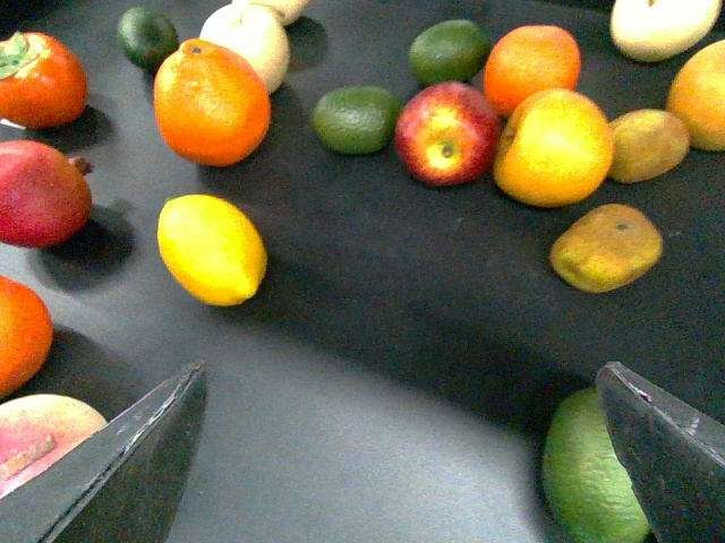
Weighing the dark flat shelf tier seen at [374, 474] against the smooth bright yellow oval lemon seen at [212, 248], the one closer to the hand is the dark flat shelf tier.
In this image, the depth of the round orange seen at [212, 100] is roughly 13.4 inches.
For alignment with the round orange seen at [212, 100], the direction of travel is left.
The up/down move of the end effector in its own frame that lines it up with the round orange seen at [212, 100] is 0.6 inches up.
